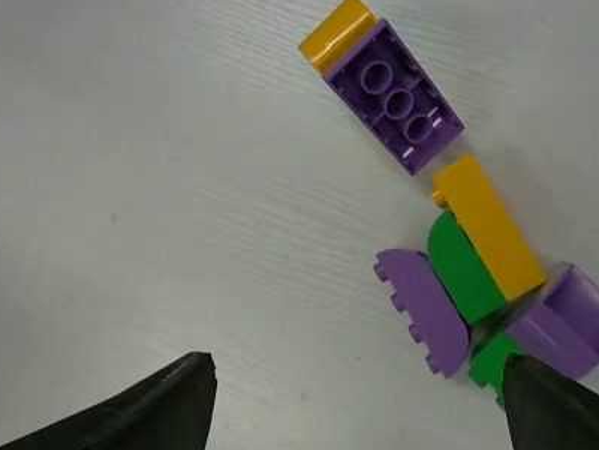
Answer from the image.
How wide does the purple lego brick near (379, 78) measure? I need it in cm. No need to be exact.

3 centimetres

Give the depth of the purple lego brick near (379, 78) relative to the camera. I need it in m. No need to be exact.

Maybe 0.23 metres.

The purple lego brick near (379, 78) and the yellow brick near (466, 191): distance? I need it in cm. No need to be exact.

About 6 centimetres, straight-line.

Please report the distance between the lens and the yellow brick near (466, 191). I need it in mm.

Roughly 249 millimetres.

